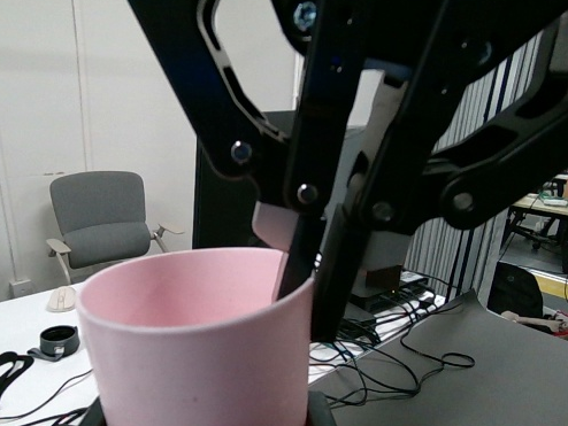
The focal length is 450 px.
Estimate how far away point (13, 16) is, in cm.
183.2
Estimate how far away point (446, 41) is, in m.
0.09
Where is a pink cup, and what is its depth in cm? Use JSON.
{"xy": [198, 358], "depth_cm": 9.6}
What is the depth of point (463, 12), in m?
0.09
